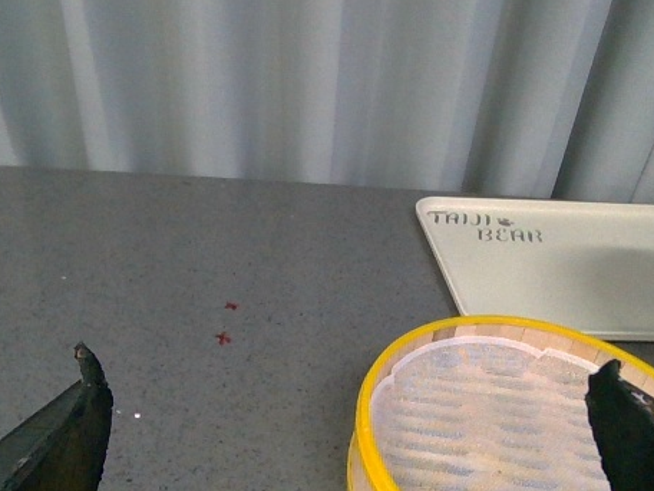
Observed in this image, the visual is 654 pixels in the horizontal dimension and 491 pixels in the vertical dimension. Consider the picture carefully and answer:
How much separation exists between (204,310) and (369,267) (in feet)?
0.604

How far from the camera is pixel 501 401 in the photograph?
40.6cm

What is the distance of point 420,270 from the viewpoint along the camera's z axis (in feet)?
1.996

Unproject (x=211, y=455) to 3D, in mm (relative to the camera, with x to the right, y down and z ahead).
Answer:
(-77, 139, 370)

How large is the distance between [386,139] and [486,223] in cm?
16.8

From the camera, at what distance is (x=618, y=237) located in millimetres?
713

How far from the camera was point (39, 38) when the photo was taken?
2.271 feet

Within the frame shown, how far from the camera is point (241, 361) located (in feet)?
1.493

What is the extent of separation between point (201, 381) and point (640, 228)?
0.591 m

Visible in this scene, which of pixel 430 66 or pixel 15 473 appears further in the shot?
pixel 430 66

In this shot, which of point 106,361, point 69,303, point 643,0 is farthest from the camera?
point 643,0

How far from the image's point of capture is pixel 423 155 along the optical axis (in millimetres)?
761

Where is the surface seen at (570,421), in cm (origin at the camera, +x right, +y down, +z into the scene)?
(16.5, 12.0, 39.4)

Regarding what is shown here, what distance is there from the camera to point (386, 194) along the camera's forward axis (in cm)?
78.7

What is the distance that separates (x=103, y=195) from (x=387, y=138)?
373mm

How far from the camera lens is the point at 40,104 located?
29.01 inches

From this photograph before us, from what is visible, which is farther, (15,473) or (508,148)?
(508,148)

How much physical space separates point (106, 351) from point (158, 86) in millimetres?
397

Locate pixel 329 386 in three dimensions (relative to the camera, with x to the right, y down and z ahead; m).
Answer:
(0.001, 0.109, 0.438)

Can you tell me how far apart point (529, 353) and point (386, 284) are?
176 millimetres

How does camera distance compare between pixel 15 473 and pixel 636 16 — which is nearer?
pixel 15 473

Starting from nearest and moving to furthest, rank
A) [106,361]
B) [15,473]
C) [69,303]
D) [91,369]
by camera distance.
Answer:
[15,473]
[91,369]
[106,361]
[69,303]

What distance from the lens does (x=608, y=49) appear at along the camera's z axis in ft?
2.348
